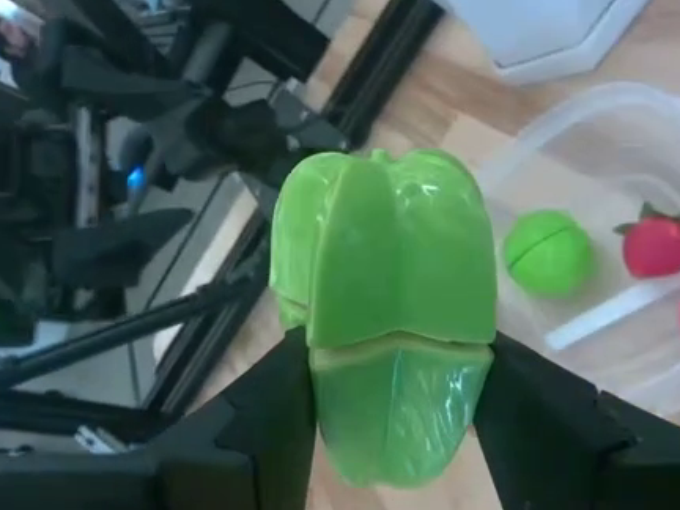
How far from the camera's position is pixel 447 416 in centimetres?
9.2

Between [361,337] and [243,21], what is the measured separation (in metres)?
0.829

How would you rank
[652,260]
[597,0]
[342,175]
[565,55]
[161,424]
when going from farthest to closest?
1. [161,424]
2. [565,55]
3. [597,0]
4. [652,260]
5. [342,175]

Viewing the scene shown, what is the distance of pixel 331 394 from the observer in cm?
9.1

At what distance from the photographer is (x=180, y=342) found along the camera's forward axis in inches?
25.39

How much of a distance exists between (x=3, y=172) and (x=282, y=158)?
0.267 meters

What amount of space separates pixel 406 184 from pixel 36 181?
0.948 ft

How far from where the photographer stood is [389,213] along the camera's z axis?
0.086 meters

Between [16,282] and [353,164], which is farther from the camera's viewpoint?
[16,282]

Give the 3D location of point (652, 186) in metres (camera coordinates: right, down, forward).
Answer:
(0.182, -0.040, 0.292)

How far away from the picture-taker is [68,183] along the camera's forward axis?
12.08 inches

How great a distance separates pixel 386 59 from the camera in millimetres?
521

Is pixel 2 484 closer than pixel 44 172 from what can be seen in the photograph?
Yes

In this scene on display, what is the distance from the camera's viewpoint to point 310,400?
99mm

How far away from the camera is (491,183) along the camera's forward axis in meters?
0.358

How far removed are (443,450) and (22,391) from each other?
573mm

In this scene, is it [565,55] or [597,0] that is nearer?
[597,0]

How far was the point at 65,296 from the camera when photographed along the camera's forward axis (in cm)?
29.5

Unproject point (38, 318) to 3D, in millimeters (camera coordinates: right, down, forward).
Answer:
(-173, 37, 291)

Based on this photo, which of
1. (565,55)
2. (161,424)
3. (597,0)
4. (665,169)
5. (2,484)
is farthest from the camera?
(161,424)

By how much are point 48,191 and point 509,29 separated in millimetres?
308

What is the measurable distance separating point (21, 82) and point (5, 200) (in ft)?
0.266

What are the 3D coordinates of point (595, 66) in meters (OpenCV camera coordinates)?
(0.177, -0.130, 0.348)
